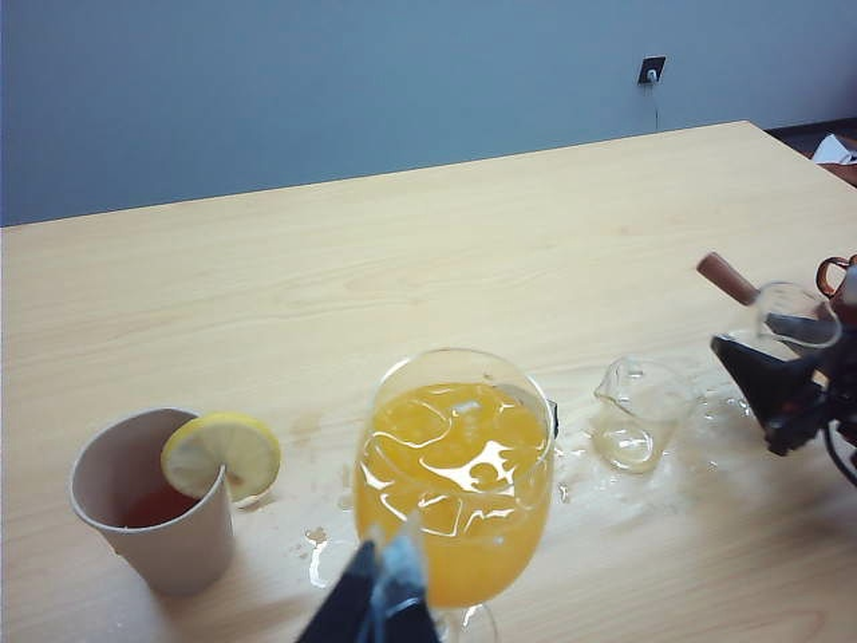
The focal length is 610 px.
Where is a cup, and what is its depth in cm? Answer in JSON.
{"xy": [174, 536], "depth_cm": 29.7}
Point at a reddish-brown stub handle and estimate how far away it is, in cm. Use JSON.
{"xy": [715, 268], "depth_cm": 44.7}
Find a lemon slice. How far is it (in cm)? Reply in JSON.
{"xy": [236, 441], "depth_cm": 31.2}
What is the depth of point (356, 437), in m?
0.442
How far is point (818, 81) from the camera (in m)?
2.521
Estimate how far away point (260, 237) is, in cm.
61.7
